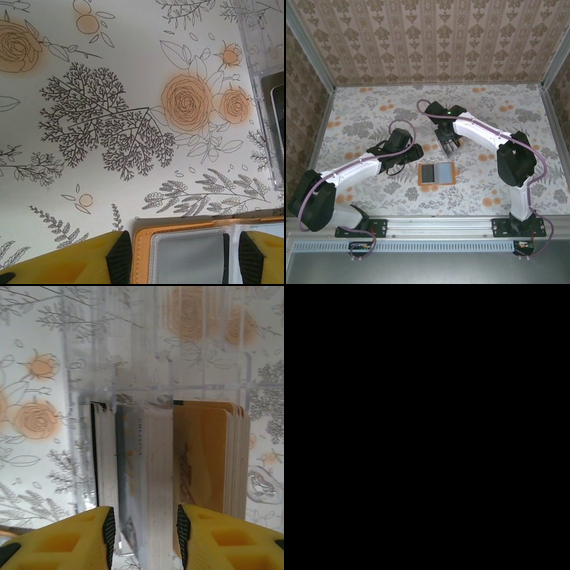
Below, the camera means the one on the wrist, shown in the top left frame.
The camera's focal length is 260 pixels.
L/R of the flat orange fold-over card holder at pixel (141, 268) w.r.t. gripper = left
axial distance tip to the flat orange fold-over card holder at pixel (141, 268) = 4 centimeters
